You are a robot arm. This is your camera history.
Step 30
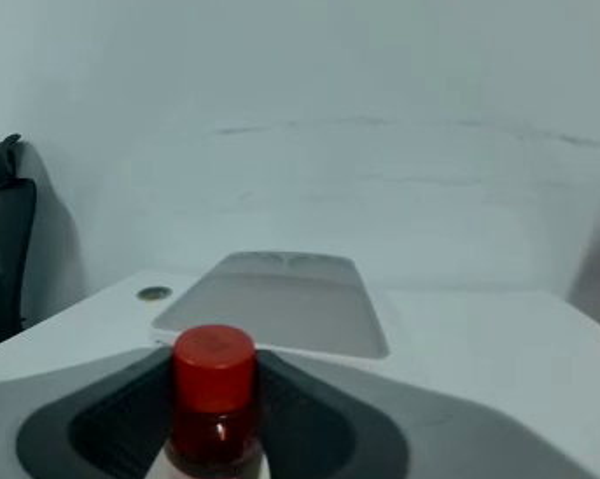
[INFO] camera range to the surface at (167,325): 21.1 cm
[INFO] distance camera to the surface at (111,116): 48.2 cm
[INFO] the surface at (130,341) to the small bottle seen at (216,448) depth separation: 21.0 cm
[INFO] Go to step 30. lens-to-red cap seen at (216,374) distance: 9.0 cm
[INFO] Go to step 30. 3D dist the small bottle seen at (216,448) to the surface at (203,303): 18.3 cm
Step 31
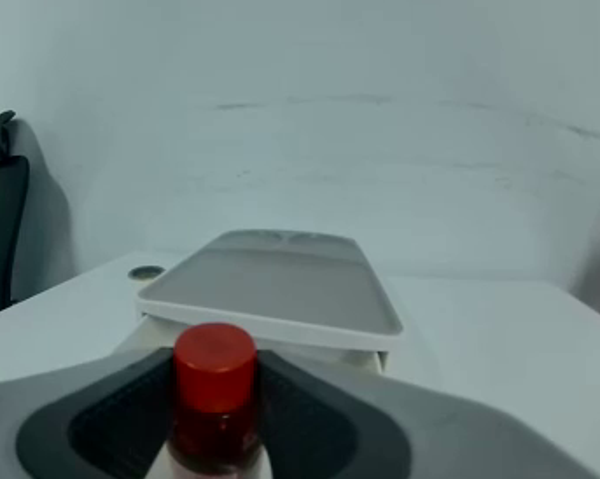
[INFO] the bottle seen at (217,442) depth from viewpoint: 9.7 cm
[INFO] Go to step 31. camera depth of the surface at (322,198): 49.6 cm
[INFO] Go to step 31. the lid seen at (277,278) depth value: 25.4 cm
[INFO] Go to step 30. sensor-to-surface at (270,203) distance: 51.8 cm
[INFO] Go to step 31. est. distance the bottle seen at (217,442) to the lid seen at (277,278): 16.6 cm
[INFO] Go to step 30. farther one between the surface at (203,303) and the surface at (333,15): the surface at (333,15)
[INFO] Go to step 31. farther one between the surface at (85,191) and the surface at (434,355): the surface at (85,191)
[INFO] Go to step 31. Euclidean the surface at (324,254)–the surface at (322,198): 18.4 cm
